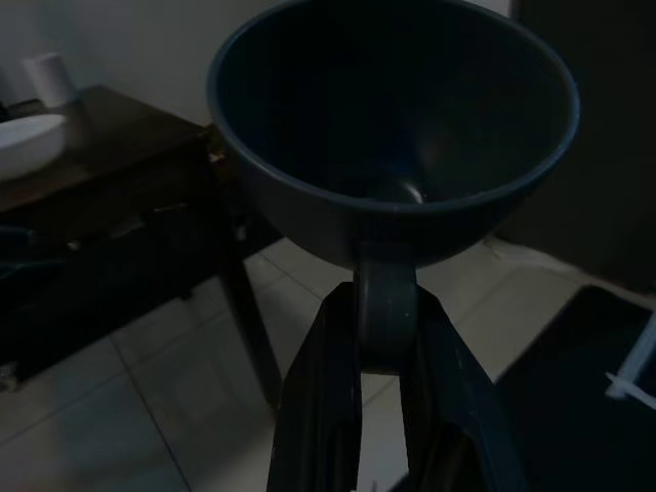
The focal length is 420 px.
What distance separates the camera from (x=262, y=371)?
2.569ft

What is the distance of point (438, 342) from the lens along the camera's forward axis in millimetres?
83

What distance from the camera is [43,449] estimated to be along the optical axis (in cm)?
93.4

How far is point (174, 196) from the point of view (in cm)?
55.0

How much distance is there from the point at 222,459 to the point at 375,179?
86.4 cm

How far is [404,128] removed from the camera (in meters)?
0.165

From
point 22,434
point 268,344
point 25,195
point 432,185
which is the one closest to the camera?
point 432,185

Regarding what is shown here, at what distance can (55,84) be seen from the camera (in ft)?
3.139

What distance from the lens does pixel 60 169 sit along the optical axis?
52.2 cm

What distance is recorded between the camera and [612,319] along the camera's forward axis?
38.30 inches

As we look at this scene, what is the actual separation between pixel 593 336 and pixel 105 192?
1017 millimetres

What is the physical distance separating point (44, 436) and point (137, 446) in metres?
0.253

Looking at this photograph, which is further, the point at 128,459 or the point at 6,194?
the point at 128,459

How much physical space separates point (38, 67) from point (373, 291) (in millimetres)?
1176

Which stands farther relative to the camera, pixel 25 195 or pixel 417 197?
pixel 25 195

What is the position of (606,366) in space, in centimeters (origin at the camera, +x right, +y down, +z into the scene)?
(58.6, 26.8, 88.3)

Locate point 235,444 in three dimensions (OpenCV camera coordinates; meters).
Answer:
(-0.201, 0.430, 0.875)

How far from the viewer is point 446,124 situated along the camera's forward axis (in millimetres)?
154

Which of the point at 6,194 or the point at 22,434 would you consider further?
the point at 22,434

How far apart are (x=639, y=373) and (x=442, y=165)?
97.1 cm

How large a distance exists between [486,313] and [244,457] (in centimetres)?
66.0

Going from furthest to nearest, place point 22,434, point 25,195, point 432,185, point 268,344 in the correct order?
point 22,434, point 268,344, point 25,195, point 432,185

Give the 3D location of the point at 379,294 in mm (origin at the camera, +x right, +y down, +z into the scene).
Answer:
(10, 11, 81)
